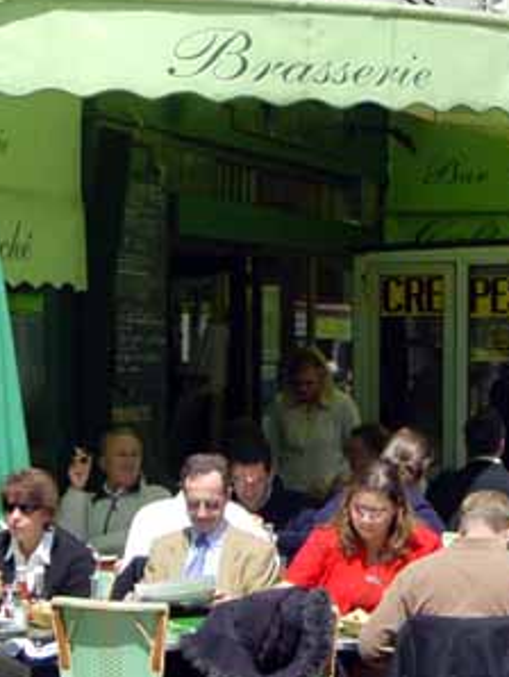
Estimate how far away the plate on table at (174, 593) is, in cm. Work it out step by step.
Opposite edges: (133, 594), (214, 595)
Actual size ≈ 31.5 cm
Size in the image = √((214 - 133)² + (595 - 594)²) = 81 px
Focal length ≈ 2850 px
Depth = focal length · actual size / size in the image = 2850 · 31.5 / 81 = 1108.3 cm
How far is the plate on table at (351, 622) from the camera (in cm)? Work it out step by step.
Opposite edges: (337, 617), (369, 617)
Actual size ≈ 12.4 cm
Size in the image = 369 - 337 = 32 px
Depth = focal length · actual size / size in the image = 2850 · 12.4 / 32 = 1104.4 cm
